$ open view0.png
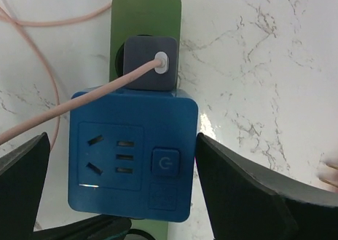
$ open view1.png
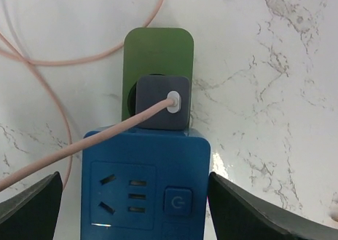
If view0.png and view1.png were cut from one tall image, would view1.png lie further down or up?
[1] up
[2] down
[1] up
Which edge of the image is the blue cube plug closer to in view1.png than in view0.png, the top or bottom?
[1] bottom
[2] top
[1] bottom
